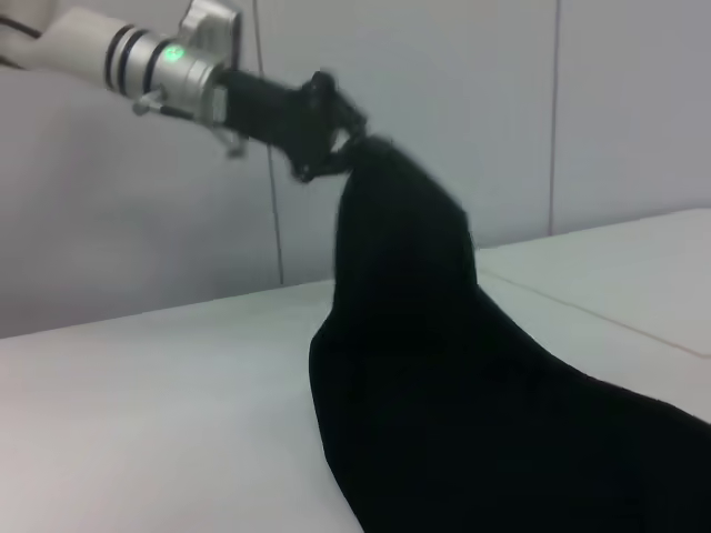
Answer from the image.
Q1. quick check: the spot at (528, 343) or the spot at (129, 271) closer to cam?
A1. The spot at (528, 343)

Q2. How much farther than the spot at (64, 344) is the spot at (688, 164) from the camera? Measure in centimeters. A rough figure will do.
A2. 36 cm

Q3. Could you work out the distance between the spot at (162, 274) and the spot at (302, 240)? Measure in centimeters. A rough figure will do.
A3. 17 cm

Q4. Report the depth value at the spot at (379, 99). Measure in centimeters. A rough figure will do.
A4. 82 cm

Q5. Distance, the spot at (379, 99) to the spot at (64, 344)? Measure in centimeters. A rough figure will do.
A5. 45 cm

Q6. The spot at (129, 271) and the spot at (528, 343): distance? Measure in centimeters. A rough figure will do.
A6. 46 cm

